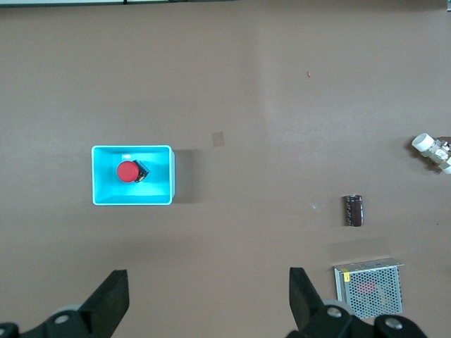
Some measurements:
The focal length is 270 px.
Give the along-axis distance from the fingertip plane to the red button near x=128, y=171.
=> about 31.9 cm
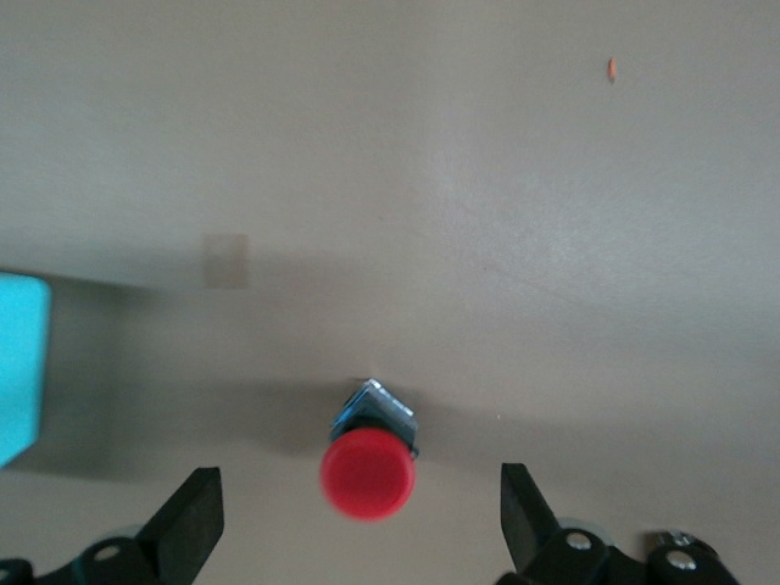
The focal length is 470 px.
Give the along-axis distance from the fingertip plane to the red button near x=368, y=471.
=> about 2.4 cm
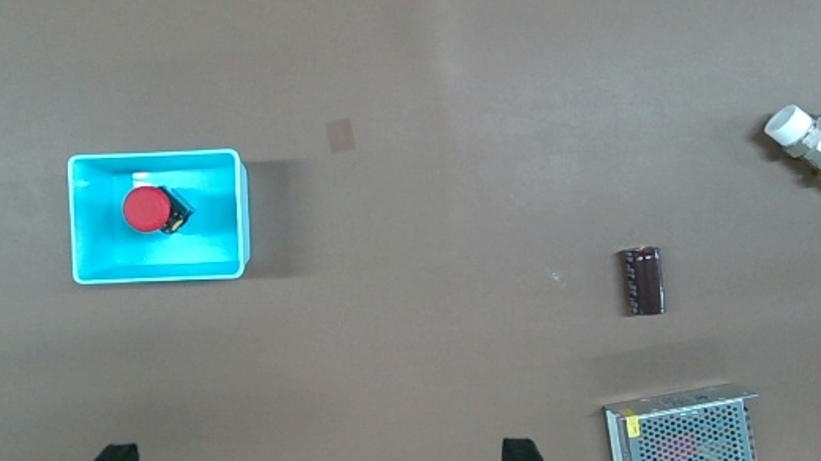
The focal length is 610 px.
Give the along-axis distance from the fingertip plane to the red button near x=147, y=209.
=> about 33.8 cm
